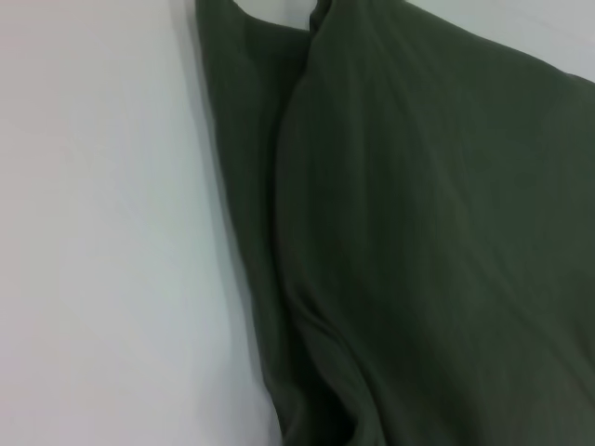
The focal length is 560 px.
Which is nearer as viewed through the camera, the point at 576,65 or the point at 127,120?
the point at 127,120

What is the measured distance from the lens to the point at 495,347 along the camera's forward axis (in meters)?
0.249

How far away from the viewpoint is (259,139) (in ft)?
0.779

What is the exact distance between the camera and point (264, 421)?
19.4 cm

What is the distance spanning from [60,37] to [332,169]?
0.379 ft

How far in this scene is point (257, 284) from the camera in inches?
8.36

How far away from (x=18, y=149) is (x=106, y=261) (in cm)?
4.7

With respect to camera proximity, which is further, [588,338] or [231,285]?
[588,338]

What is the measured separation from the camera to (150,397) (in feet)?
0.585

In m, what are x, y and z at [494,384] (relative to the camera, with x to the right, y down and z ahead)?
(0.085, 0.066, 0.238)

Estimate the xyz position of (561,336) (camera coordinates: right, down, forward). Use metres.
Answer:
(0.133, 0.054, 0.281)

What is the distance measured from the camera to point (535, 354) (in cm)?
26.4

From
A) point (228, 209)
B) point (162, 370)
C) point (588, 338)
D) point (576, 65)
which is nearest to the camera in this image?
point (162, 370)

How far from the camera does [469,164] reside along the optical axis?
0.301 m

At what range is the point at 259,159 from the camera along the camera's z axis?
23.4cm

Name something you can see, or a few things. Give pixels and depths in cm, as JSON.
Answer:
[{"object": "shirt", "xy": [417, 242], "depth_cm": 24.1}]

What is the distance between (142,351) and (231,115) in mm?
104

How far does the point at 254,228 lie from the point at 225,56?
79mm
